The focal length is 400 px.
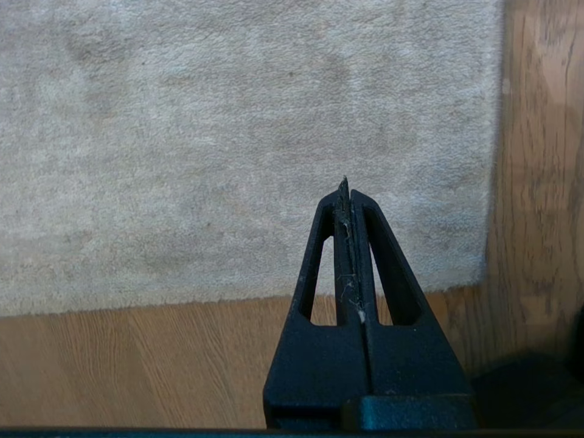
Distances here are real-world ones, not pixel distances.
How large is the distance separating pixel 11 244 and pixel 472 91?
0.624 metres

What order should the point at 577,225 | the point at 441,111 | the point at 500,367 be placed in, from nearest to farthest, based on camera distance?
1. the point at 441,111
2. the point at 577,225
3. the point at 500,367

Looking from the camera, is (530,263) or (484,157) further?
(530,263)

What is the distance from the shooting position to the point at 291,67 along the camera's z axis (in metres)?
0.426

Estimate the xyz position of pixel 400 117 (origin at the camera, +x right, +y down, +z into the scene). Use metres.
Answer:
(0.121, -0.112, 0.430)

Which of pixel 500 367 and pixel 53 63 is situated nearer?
pixel 53 63

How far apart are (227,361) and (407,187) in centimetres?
36.4

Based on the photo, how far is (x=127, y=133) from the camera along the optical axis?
47.2 centimetres

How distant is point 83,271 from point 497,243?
55.3 cm

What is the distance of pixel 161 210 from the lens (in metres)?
0.501

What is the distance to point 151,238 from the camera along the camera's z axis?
516 mm

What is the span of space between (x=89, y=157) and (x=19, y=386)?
0.435 metres

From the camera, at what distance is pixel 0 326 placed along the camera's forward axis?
0.622 meters

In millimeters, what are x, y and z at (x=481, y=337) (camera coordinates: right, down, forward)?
(264, 166, 527)

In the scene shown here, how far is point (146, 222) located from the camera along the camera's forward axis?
0.509 m

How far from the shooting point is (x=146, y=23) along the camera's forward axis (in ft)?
1.400

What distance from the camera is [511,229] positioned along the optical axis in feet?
1.542

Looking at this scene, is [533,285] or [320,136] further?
[533,285]

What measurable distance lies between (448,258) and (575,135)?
0.650 ft

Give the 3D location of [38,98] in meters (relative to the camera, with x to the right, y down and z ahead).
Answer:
(-0.294, -0.140, 0.471)

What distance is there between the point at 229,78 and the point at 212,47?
0.119 feet

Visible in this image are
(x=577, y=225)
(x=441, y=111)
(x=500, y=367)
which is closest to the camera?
(x=441, y=111)

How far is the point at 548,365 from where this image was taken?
1.585ft
